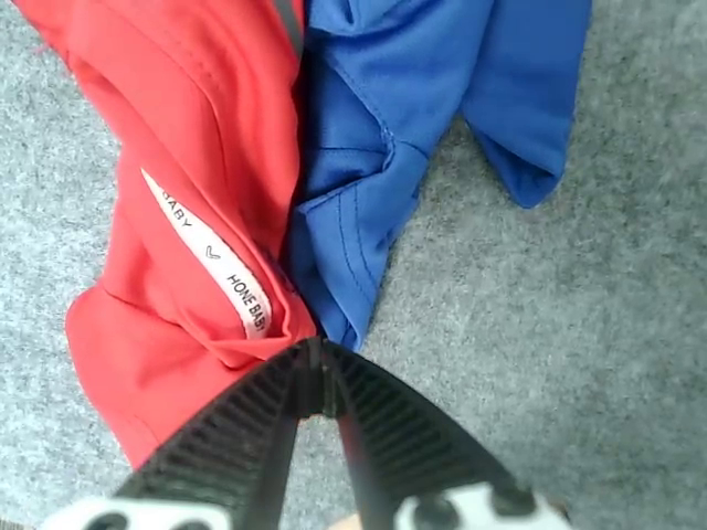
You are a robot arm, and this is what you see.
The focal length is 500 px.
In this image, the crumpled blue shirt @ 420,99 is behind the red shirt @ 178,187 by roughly 2.2 cm.
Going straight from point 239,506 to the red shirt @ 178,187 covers 8.4 cm.
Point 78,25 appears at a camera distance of 12.7 cm.
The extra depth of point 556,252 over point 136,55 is 8.4 cm.
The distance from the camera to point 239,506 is 7.7 cm.
